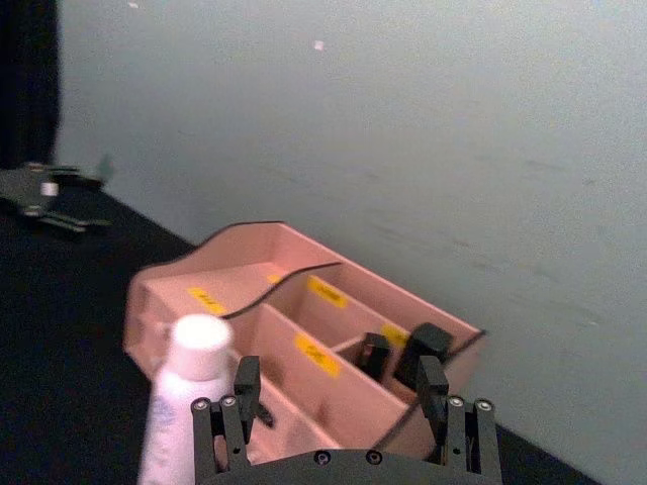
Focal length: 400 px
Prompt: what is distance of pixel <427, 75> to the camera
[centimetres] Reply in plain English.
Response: From where the picture was taken, pixel <427, 75> is about 45.6 centimetres away.

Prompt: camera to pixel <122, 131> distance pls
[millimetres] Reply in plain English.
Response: Seen from the camera, pixel <122, 131> lies at a depth of 805 millimetres.

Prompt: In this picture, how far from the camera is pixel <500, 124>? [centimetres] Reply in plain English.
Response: The distance between the lens and pixel <500, 124> is 42.0 centimetres.

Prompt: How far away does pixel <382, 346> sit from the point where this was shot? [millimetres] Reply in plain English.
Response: Pixel <382, 346> sits 317 millimetres from the camera.

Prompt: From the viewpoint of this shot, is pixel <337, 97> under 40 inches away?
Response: Yes

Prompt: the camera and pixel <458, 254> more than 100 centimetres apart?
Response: No

